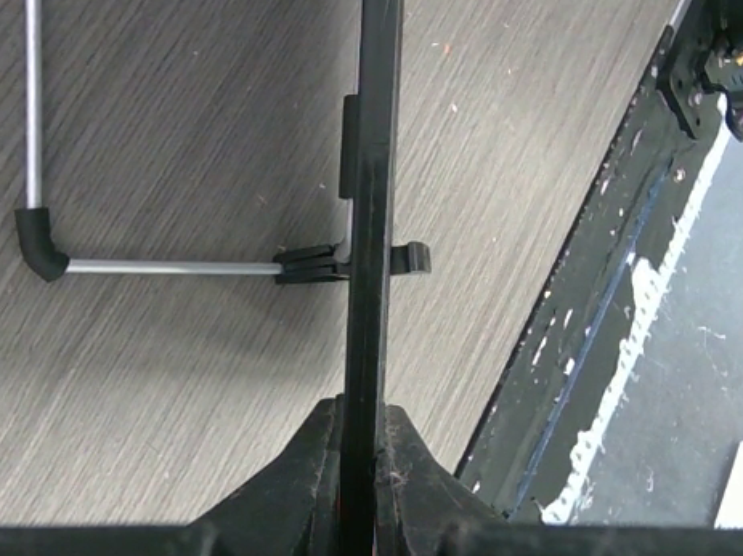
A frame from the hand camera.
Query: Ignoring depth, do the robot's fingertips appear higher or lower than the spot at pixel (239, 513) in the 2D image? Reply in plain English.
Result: The robot's fingertips are higher in the 2D image.
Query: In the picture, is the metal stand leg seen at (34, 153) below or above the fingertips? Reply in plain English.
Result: In the picture, the metal stand leg seen at (34, 153) is above the fingertips.
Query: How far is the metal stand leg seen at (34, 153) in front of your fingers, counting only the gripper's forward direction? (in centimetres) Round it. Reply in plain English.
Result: I'd say 11 cm.
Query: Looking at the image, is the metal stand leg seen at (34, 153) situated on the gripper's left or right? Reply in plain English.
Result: That's left.
